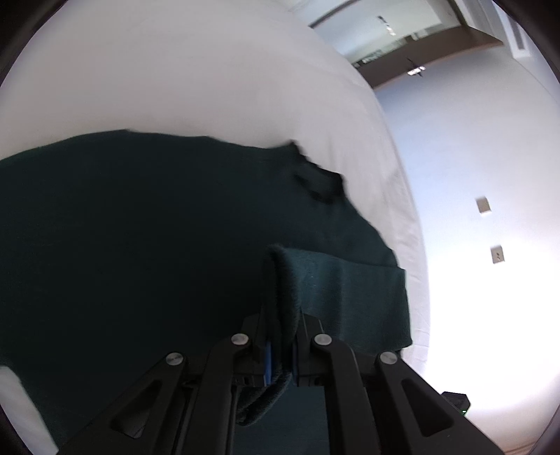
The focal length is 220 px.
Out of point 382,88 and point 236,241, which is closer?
point 236,241

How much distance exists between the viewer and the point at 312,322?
91 mm

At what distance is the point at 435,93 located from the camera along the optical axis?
1.062 metres

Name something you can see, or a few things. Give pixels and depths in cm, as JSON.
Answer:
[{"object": "white bed sheet", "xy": [209, 70], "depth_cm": 17.3}]

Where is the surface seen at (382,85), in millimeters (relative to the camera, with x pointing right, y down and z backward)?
(887, -1340, -1333)

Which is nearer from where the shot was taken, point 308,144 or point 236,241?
point 236,241

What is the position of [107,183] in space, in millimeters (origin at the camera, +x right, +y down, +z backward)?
(-105, -35, -97)

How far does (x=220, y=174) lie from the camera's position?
0.155 m

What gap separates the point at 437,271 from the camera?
1054mm

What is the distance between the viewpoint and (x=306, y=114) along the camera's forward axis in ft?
0.911

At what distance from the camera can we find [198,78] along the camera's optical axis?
162 mm

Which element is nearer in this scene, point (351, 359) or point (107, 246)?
point (351, 359)

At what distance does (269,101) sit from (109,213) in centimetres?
22.2

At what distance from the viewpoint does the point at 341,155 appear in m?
0.317

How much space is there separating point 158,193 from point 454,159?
162.0cm

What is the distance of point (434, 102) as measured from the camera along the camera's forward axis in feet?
3.544

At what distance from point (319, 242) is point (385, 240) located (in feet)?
0.683

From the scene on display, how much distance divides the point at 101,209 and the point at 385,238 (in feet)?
1.303
